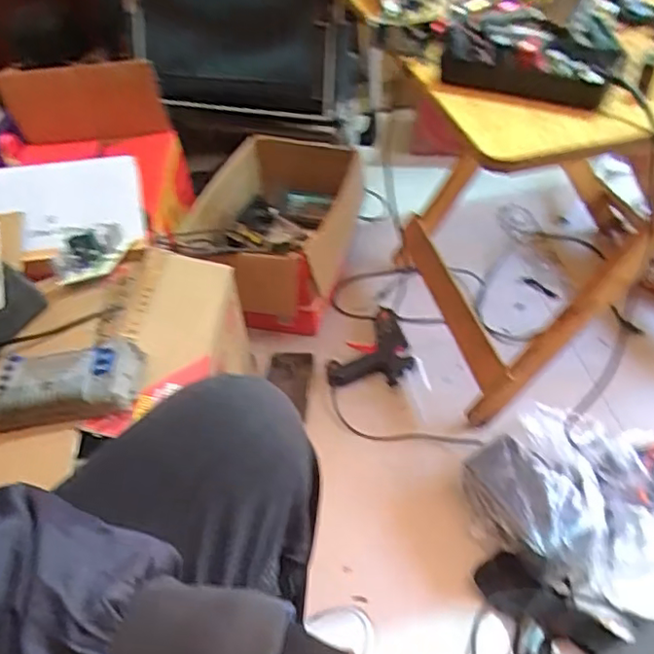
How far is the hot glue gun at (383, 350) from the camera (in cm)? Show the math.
Edges: (397, 316), (330, 386)
Real size ≈ 18.4 cm
Apparent size = √((397 − 330)² + (386 − 316)²) = 97 px
Focal length ≈ 600 px
Distance from the camera = focal length × real size ÷ apparent size = 600 × 18.4 ÷ 97 = 113.8 cm
